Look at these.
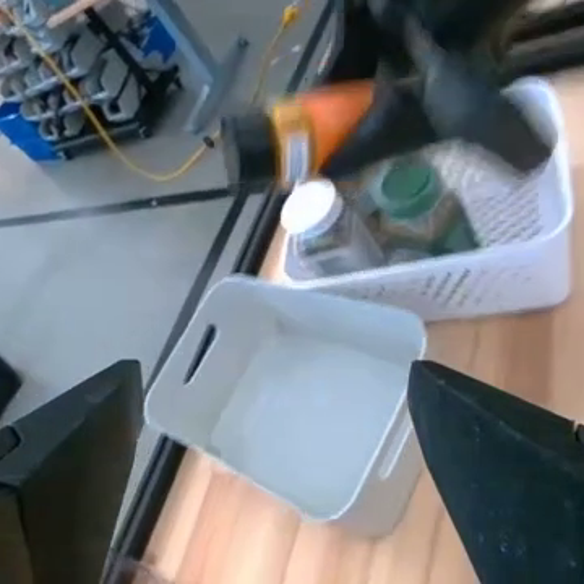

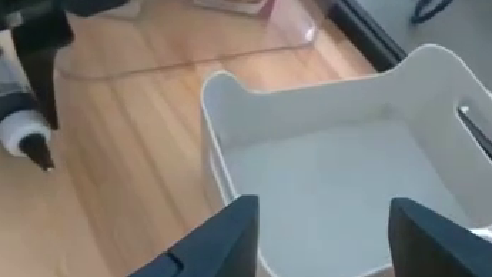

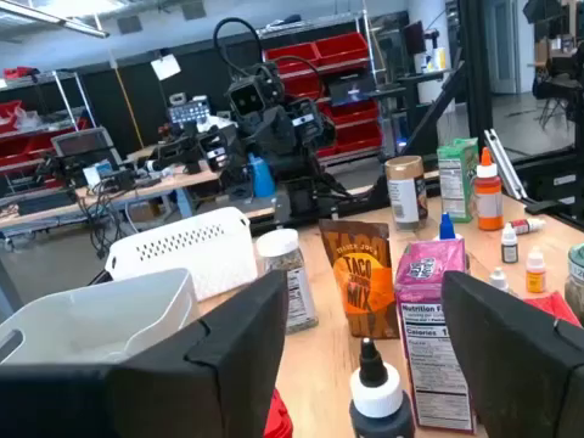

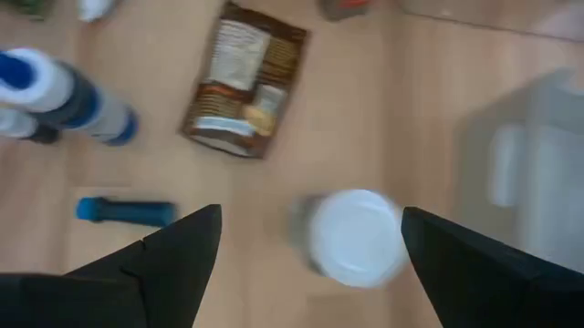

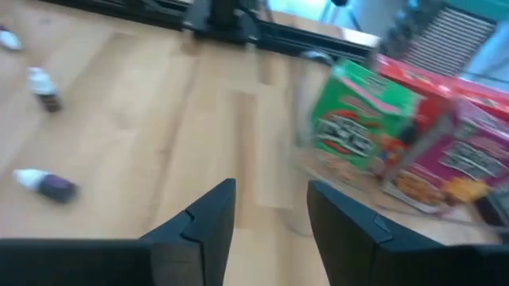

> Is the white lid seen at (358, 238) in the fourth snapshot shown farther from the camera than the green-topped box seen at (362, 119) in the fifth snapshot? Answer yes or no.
No.
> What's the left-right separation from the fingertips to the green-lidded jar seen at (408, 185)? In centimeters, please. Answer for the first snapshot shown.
Right 10.5 centimeters.
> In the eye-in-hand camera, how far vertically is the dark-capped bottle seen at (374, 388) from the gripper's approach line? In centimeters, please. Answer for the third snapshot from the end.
Down 9.7 centimeters.
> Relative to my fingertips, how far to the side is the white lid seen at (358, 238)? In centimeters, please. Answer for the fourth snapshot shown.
Right 2.1 centimeters.
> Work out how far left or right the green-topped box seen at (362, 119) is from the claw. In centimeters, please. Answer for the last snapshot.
Right 8.6 centimeters.
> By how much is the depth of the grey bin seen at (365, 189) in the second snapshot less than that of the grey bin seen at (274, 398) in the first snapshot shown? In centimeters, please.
10.3 centimeters.
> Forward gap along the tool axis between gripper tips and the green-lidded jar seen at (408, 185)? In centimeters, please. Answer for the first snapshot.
Approx. 25.4 centimeters.
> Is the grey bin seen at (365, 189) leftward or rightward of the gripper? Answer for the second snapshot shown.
Right.
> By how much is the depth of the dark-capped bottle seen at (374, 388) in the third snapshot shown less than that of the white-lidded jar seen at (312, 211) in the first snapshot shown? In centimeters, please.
17.4 centimeters.
